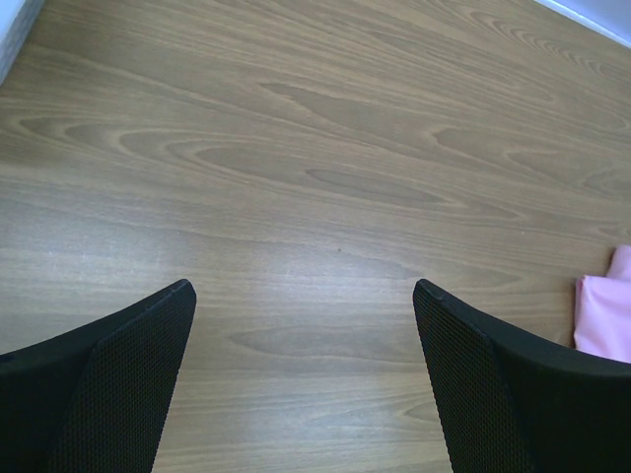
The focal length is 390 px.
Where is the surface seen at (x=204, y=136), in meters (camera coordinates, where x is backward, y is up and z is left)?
(-0.317, 0.086, 0.093)

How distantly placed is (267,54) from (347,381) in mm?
301

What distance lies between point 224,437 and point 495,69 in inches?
19.21

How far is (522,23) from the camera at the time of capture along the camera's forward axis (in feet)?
1.624

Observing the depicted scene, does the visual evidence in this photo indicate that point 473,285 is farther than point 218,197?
Yes

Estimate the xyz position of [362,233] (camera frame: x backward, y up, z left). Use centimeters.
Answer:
(-36.0, 0.8, -4.1)

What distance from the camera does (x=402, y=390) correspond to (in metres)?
0.354

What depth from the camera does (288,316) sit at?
322mm

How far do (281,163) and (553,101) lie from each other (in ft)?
1.279

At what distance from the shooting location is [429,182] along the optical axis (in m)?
0.399

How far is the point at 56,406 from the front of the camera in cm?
7.2

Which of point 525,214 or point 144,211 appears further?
point 525,214

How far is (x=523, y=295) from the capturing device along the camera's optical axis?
0.427 metres

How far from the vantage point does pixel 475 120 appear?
0.438 metres

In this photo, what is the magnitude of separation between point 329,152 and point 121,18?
0.201 metres

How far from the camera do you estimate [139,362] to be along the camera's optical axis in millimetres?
105

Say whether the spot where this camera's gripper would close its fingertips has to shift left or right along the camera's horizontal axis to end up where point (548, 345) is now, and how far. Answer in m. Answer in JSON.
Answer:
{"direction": "right", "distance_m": 0.057}

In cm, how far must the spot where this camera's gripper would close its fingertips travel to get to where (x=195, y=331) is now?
17.6

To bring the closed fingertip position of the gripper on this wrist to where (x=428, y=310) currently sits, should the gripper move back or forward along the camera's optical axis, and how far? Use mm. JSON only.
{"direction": "back", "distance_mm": 18}

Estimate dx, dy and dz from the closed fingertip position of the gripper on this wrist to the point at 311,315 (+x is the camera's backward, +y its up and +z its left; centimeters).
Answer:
(-18.1, -4.5, 0.0)

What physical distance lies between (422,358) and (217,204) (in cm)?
23.6

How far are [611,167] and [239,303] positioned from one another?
0.536 m

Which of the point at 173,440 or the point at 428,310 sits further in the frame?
the point at 173,440

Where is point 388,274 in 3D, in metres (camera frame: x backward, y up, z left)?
(-0.365, -0.031, -0.067)

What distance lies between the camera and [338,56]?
37.8cm

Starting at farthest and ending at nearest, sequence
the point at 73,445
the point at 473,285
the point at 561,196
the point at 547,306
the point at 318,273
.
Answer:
the point at 561,196, the point at 547,306, the point at 473,285, the point at 318,273, the point at 73,445

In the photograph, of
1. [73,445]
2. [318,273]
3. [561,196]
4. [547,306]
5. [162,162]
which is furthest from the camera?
[561,196]
